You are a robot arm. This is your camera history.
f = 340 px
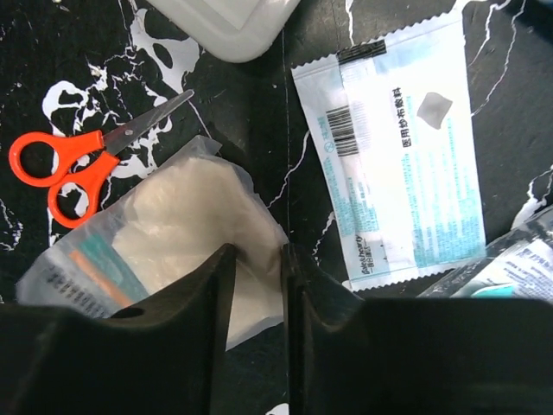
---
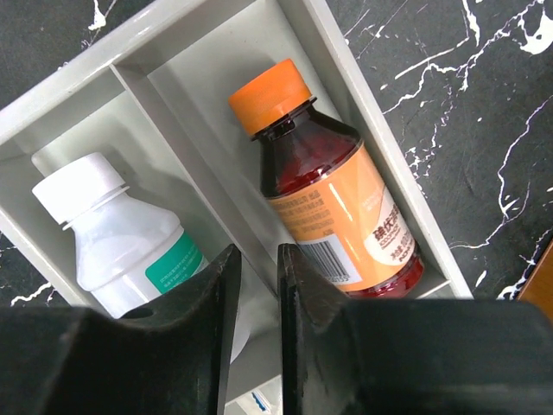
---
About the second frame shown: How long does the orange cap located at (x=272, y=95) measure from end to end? 2.6 centimetres
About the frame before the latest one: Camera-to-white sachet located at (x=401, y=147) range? 13.0 centimetres
